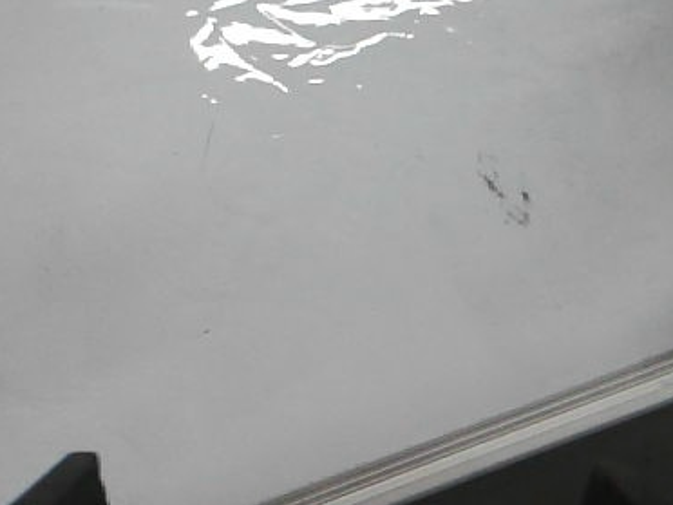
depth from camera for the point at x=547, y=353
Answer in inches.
12.9 inches

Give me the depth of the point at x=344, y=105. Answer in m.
0.287 metres

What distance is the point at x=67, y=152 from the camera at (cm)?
27.0 centimetres

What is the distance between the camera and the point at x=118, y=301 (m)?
0.285 metres

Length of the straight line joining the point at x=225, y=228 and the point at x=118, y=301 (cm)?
4.1 centimetres

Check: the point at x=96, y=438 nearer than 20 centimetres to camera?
no

